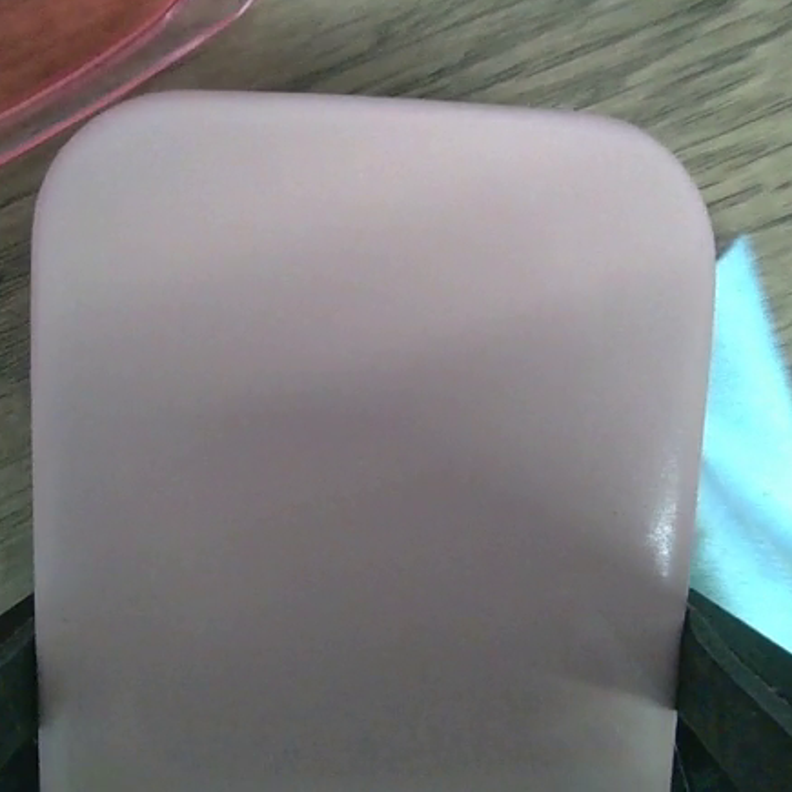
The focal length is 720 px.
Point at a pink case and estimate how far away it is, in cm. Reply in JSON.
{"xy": [370, 354], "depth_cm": 7.2}
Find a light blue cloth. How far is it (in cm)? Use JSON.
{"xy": [771, 563], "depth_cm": 11.4}
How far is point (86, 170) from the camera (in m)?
0.070
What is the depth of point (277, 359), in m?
0.072
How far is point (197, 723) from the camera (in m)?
0.076
